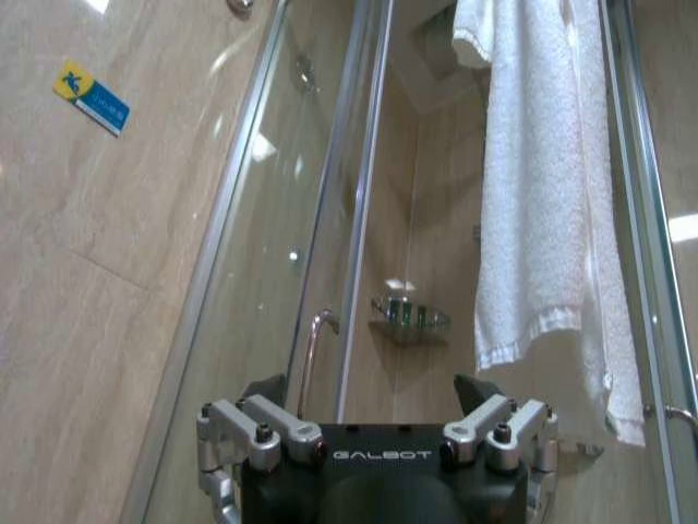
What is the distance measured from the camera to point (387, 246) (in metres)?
1.467

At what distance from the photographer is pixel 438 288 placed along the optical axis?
1451 mm

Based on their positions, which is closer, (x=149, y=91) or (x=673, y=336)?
(x=673, y=336)

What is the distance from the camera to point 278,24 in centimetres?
108.5

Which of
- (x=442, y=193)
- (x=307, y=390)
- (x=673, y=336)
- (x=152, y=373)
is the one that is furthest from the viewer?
(x=442, y=193)

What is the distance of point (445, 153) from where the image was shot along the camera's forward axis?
162.3cm

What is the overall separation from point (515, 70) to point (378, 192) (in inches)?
38.33

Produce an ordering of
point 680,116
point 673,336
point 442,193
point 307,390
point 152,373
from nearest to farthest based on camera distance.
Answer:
point 307,390 → point 673,336 → point 152,373 → point 680,116 → point 442,193

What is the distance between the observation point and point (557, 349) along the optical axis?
1.196 feet

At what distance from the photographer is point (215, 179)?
0.901 meters

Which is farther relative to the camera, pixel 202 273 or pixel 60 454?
pixel 202 273

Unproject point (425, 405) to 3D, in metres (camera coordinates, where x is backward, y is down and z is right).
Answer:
(-1.353, 0.390, 0.273)

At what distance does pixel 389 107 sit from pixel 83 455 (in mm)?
1395

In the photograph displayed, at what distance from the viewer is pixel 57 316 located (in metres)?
0.642

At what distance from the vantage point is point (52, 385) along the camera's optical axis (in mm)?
627

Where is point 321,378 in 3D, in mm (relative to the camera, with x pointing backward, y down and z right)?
(-529, 122, -48)

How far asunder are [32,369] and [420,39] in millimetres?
1216

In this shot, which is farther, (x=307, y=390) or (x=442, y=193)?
(x=442, y=193)

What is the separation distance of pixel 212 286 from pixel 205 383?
0.173 m

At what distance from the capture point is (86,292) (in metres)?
0.679

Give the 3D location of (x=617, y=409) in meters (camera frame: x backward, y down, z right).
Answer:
(-0.349, 0.104, 0.259)

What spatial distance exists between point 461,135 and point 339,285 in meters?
1.218

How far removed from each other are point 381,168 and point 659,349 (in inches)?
41.80
